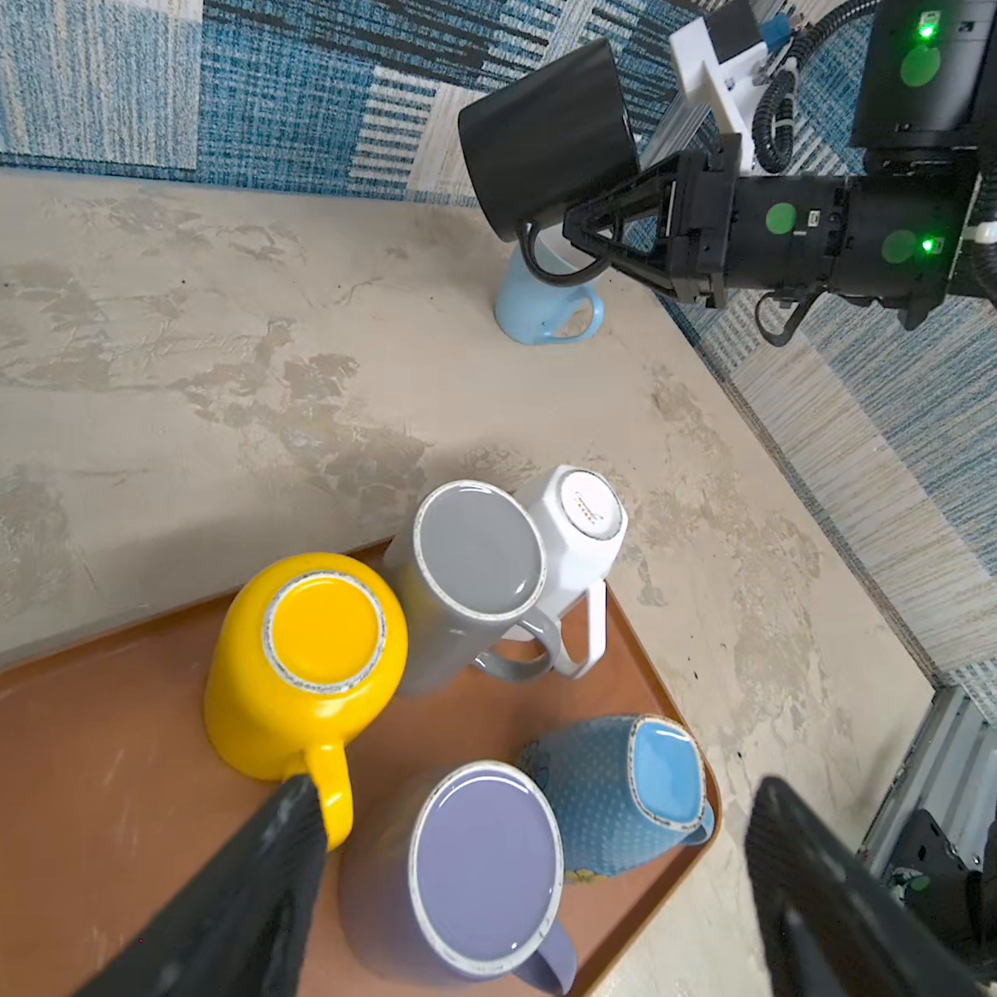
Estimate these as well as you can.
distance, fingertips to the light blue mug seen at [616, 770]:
214mm.
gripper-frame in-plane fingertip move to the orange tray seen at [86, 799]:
203mm to the left and 149mm down.
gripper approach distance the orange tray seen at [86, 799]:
113mm.
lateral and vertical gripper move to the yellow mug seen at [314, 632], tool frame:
96mm to the left and 78mm down.
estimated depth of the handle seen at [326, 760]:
242mm.
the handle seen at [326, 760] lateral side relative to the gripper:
Left.
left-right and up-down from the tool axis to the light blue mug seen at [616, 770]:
40mm to the right and 162mm down.
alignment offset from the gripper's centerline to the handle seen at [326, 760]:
88mm to the left and 119mm down.
